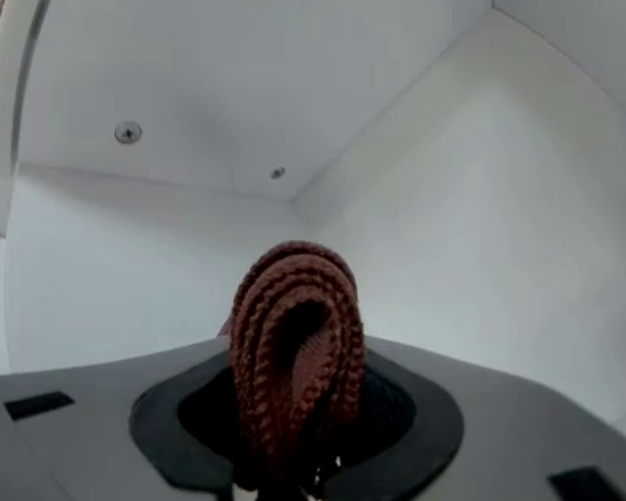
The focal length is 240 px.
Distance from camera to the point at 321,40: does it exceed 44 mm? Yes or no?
Yes.
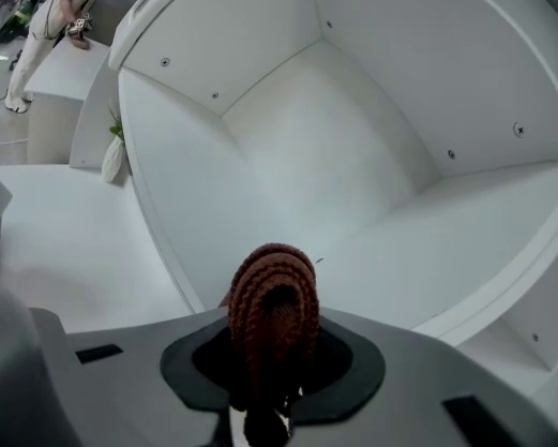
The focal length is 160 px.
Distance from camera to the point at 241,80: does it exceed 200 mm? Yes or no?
Yes.
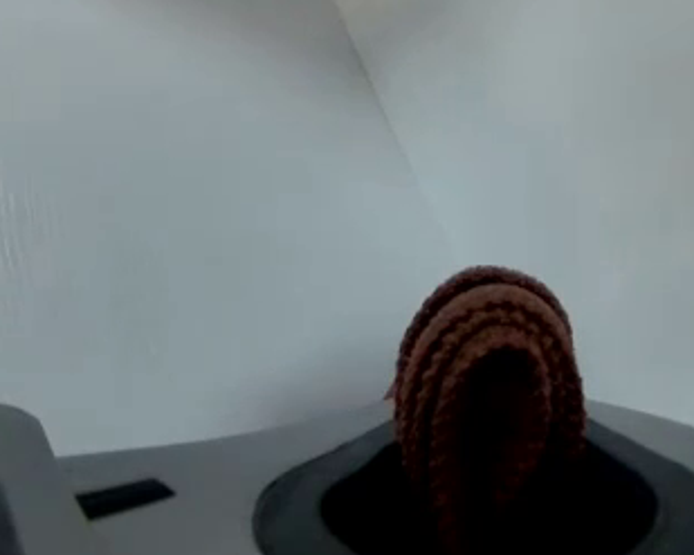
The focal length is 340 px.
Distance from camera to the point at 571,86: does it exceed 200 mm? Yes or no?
No.
